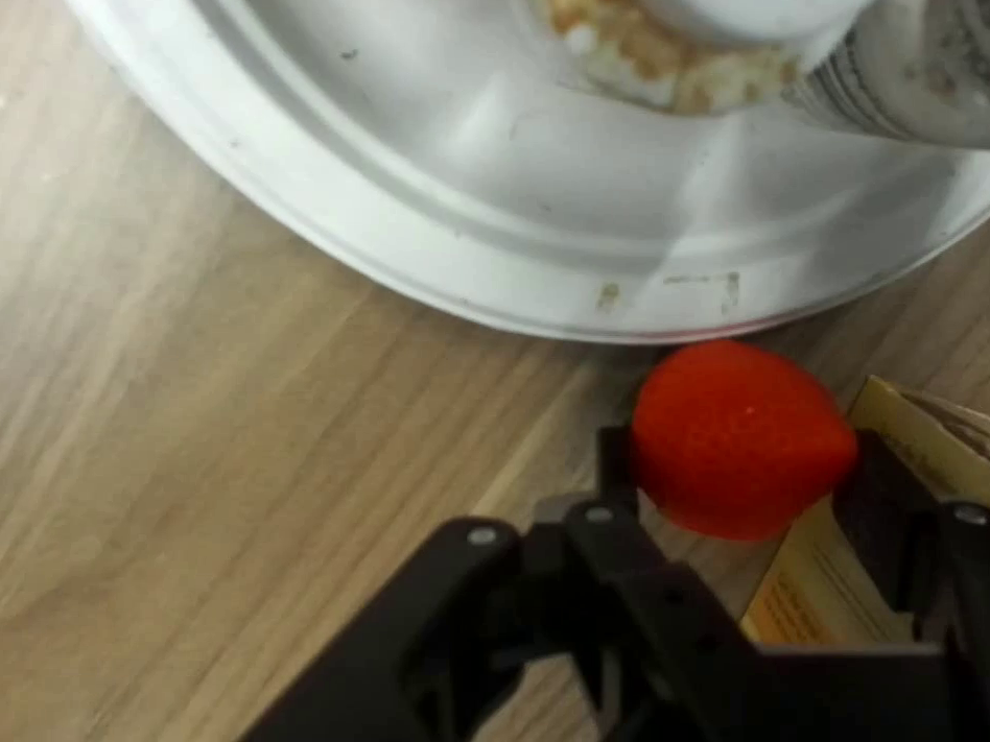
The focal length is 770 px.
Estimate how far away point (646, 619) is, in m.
0.092
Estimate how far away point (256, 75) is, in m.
0.130
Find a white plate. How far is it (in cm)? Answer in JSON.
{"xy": [584, 218], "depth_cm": 15.9}
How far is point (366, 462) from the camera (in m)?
0.180
